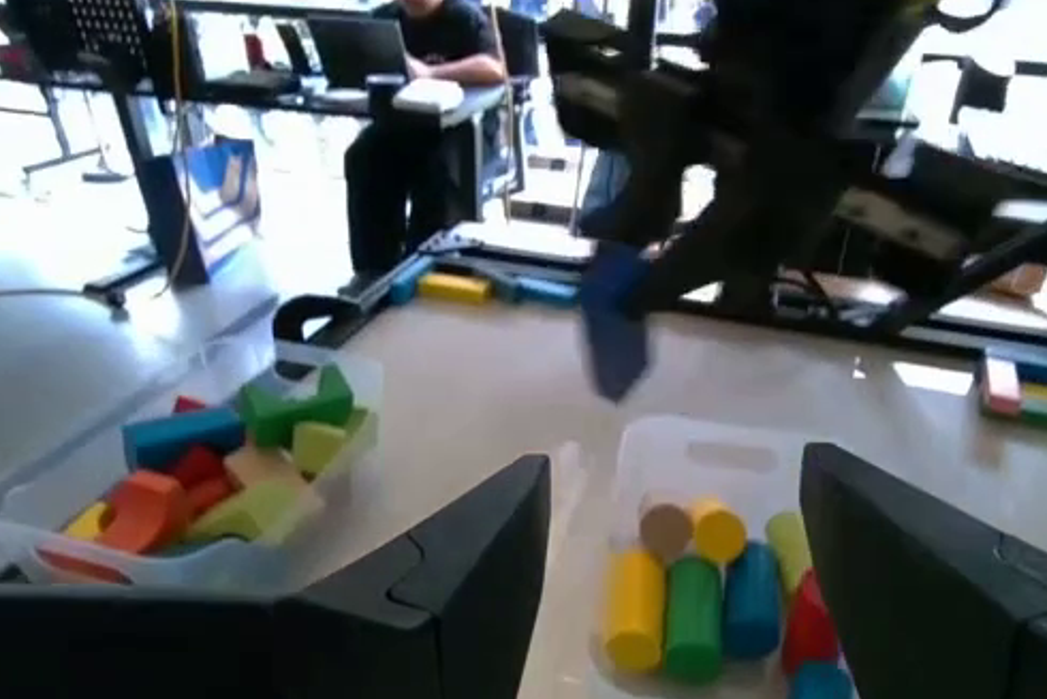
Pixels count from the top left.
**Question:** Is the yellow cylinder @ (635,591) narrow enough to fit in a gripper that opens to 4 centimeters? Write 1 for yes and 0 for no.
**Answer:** 1

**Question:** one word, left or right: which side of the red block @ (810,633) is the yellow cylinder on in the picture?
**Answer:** left

